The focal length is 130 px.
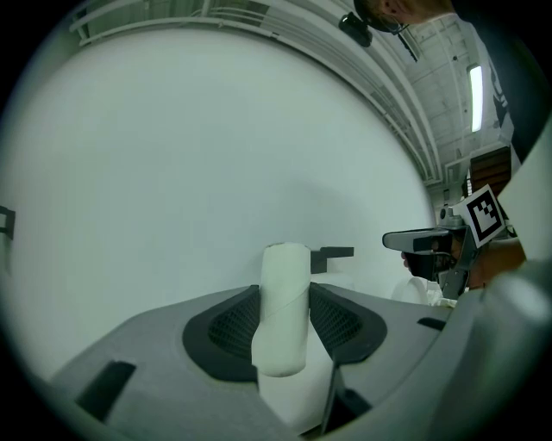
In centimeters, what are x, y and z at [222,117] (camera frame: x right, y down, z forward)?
(-14.9, -27.8, 28.2)

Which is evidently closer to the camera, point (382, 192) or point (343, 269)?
point (343, 269)

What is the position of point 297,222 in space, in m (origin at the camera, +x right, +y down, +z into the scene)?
(0.050, 0.006, 0.324)

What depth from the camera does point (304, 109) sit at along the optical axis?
0.433 metres

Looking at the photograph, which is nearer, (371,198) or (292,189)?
(292,189)

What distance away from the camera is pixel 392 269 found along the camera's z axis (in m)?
0.503

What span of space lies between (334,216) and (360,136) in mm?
623

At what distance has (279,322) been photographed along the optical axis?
0.096m

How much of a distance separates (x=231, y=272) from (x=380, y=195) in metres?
0.730

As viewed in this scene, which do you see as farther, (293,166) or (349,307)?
(293,166)

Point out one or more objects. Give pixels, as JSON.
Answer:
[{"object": "spent cardboard core", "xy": [284, 344]}]

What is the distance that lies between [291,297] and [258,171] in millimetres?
277

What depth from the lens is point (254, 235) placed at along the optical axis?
27.4cm

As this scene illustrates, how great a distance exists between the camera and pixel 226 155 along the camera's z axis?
273 millimetres

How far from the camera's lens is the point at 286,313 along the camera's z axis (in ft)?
0.320

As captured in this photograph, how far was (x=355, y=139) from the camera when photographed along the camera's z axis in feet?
1.861

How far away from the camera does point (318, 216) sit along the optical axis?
35.6 cm

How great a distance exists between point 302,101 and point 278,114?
0.212 meters
